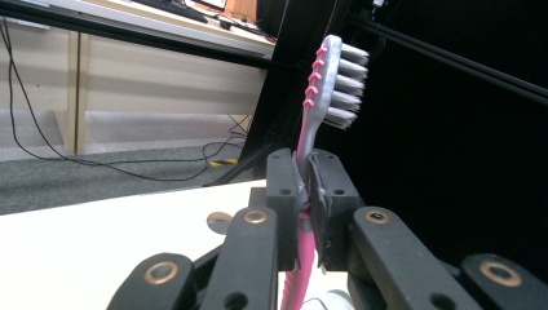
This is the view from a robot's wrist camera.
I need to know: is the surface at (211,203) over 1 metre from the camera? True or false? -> false
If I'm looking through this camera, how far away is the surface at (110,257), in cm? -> About 33.4 centimetres.
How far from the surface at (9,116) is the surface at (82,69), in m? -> Around 0.359 metres, point to point.
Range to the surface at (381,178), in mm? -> Estimated at 1280 millimetres.
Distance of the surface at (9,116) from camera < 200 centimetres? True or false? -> true
